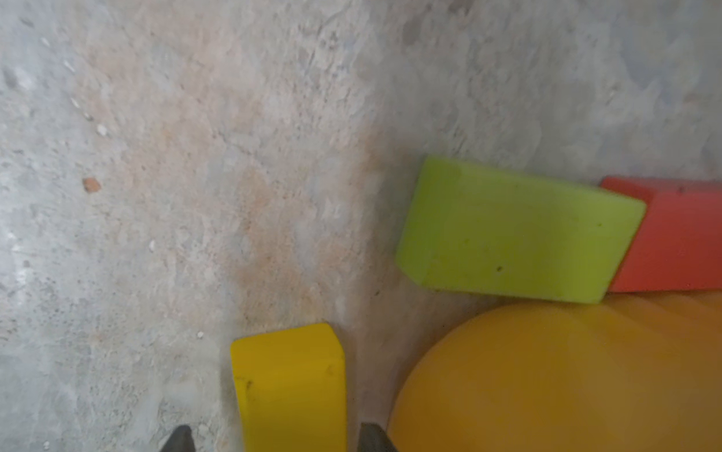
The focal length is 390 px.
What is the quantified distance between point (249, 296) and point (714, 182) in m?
0.156

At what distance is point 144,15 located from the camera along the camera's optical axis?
7.4cm

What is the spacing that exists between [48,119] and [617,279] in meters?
0.156

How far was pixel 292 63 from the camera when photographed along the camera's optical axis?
0.089 m

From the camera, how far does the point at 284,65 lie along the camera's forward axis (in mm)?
89

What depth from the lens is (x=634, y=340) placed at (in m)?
0.116

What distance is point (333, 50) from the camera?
0.092m

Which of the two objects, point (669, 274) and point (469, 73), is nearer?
point (469, 73)

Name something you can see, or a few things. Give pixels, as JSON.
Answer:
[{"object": "yellow building block", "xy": [292, 429]}]

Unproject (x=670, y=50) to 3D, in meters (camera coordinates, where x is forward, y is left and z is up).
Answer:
(0.133, -0.086, 0.048)

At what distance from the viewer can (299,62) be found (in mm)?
90

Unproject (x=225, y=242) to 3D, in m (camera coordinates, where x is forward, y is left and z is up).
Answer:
(0.097, 0.036, -0.004)

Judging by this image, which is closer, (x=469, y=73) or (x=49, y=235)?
(x=49, y=235)

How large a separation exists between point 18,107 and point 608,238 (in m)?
0.152

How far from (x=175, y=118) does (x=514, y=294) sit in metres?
0.100

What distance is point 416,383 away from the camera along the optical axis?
0.121m

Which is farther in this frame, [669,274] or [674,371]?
[669,274]

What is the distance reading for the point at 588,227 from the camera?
12.1 centimetres
